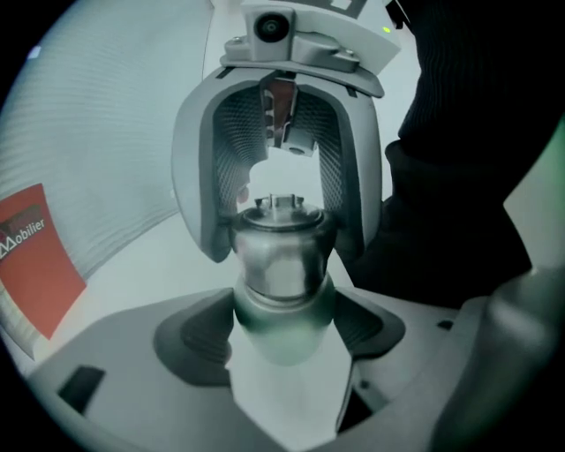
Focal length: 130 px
depth diff point (344, 228) - the steel travel cup at (281, 265): 1 inch
distance between point (274, 300) and point (197, 203): 3 inches
point (317, 306) distance from lens: 3 inches
distance from camera to point (197, 203): 3 inches
direct distance point (310, 237)–point (262, 331): 3 inches
viewer distance to point (262, 331): 3 inches
measured depth of point (343, 153): 3 inches
Distance (the steel travel cup at (281, 265), point (343, 153)): 3 inches
